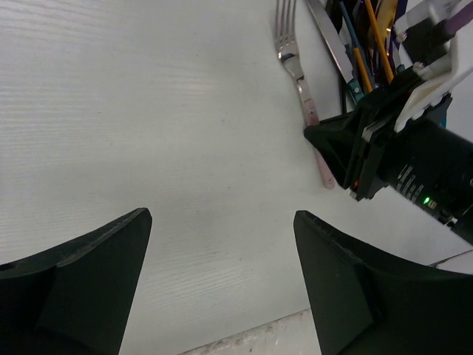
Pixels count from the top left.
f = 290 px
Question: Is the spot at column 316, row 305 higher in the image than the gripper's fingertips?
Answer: no

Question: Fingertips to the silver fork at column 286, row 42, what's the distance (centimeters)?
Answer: 20.5

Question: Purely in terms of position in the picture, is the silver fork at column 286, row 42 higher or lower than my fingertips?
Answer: higher

